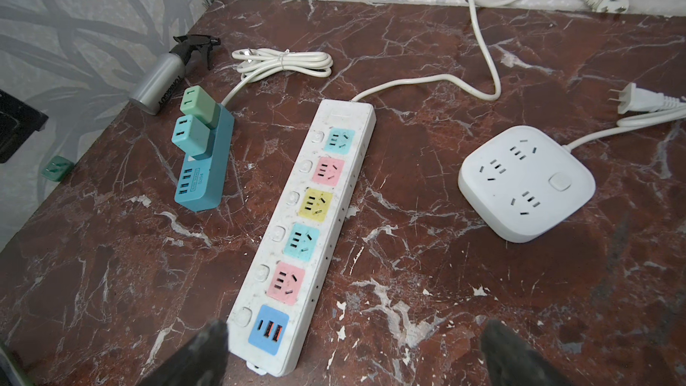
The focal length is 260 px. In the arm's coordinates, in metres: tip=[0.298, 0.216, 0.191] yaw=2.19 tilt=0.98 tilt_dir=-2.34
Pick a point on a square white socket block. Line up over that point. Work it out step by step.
Square white socket block: at (526, 181)
Where the gripper would land: (396, 331)
Offset right in the image: about 0.142 m
Offset up in the image: about 0.121 m
Image right, in the arm's axes = (cos(yaw), sin(yaw)) = (cos(2.19), sin(2.19)) = (-0.580, 0.814)
Image up, in the arm's axes = (-sin(yaw), cos(yaw)) = (-0.814, -0.580)
Move = offset right * image right + offset up * image up = 0.142 * (-0.580, 0.814) + 0.121 * (-0.814, -0.580) = (-0.181, 0.045) m
New position = tip + move = (0.298, 0.216) + (-0.181, 0.045) = (0.117, 0.261) m
Distance to move = sqrt((-0.181)^2 + 0.045^2) = 0.187 m
Lined up before the move (within 0.02 m)? 0.187 >= 0.02, so no
